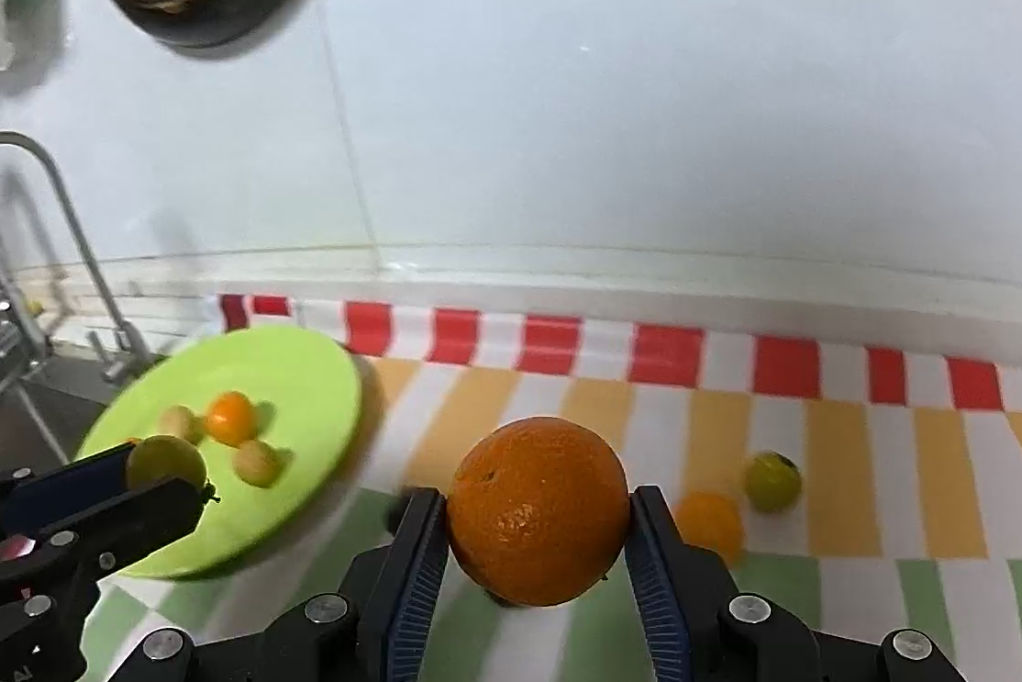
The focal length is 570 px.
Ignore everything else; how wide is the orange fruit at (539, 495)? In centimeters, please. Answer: Probably around 3.6 centimeters.
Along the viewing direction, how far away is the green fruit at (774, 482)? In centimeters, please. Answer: 23.8 centimeters from the camera.
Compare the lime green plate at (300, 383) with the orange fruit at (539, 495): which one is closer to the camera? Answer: The orange fruit, I think.
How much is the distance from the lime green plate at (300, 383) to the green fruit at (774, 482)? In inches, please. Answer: They're about 11.5 inches apart.
